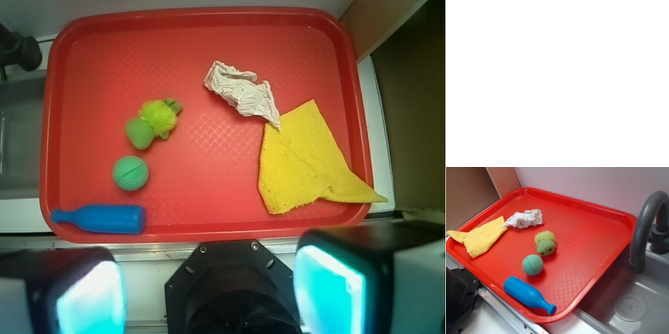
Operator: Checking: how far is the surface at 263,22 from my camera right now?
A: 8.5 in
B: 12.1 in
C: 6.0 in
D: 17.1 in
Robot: B
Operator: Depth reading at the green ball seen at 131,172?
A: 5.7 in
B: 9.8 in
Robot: B
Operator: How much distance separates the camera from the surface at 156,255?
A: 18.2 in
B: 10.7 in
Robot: B
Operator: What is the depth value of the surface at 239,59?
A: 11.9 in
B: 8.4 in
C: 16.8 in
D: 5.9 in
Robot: A
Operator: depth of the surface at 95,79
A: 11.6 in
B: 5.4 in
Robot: A
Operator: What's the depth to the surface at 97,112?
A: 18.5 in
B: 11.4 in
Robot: B
